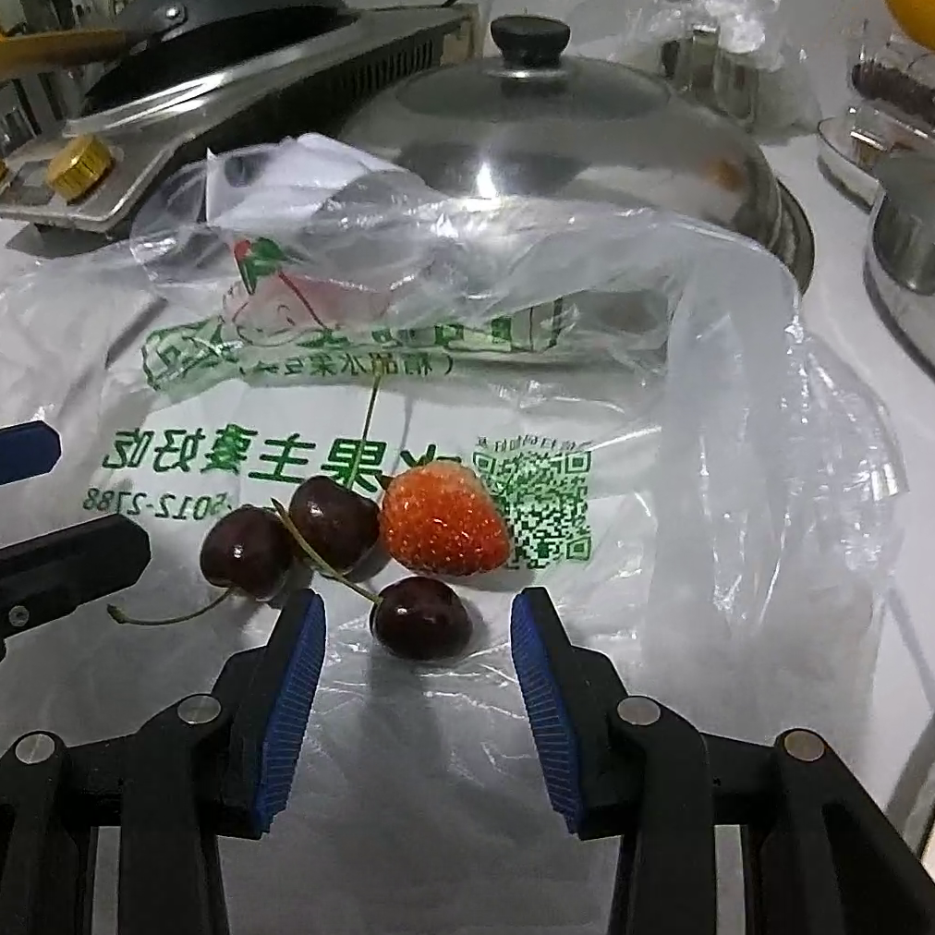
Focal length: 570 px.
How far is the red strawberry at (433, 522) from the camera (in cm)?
15.5
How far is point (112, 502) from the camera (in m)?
0.20
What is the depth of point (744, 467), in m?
0.10
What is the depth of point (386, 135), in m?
0.26
